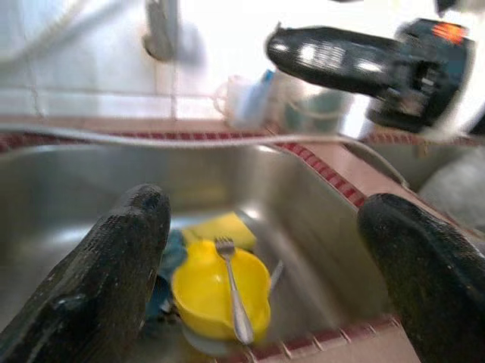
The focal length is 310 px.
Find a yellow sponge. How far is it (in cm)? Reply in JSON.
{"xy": [228, 224], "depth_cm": 47.6}
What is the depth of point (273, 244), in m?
0.47
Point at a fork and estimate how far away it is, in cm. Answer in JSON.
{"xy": [224, 245], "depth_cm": 38.5}
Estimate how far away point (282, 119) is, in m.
0.47
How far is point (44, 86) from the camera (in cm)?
41.9
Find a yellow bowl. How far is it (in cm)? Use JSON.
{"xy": [201, 289], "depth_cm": 34.4}
